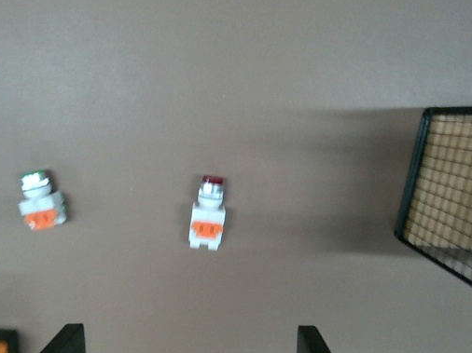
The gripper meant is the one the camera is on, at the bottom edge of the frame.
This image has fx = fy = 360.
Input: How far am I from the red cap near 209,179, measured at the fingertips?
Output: approx. 26 centimeters
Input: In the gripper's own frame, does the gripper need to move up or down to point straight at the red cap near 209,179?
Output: up
